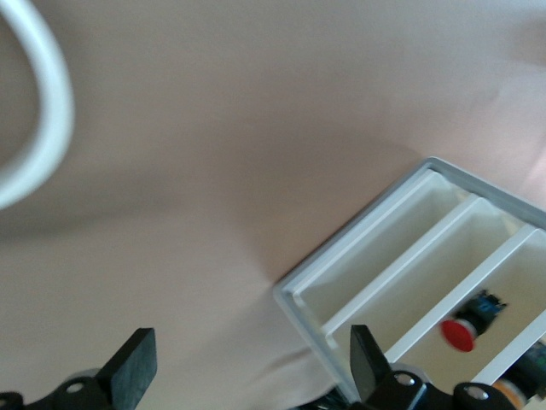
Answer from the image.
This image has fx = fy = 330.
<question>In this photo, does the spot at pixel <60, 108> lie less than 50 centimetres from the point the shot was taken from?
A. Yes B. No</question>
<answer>A</answer>
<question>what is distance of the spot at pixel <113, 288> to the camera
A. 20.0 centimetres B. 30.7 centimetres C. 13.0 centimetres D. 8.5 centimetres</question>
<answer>B</answer>
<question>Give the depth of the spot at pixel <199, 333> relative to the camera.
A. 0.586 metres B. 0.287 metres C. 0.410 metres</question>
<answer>C</answer>
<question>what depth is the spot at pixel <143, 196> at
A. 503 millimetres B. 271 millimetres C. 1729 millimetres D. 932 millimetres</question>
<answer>B</answer>
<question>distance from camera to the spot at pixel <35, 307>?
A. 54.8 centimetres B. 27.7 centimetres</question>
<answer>B</answer>
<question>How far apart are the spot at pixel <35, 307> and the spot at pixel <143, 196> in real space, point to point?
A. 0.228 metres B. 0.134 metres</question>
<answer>B</answer>
